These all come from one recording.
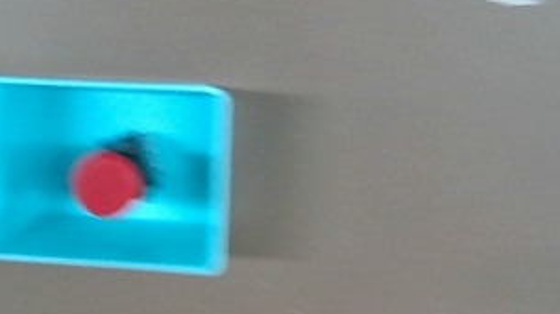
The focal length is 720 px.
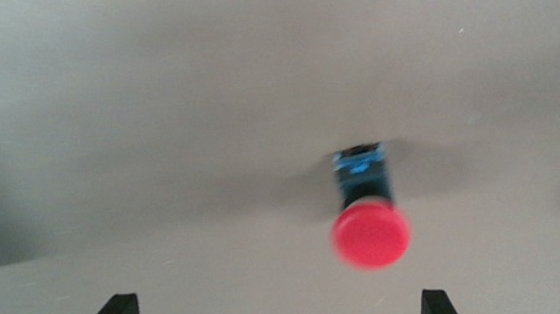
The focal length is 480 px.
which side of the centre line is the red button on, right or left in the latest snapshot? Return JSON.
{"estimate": "right"}

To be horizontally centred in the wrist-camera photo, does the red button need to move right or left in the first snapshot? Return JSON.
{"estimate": "right"}

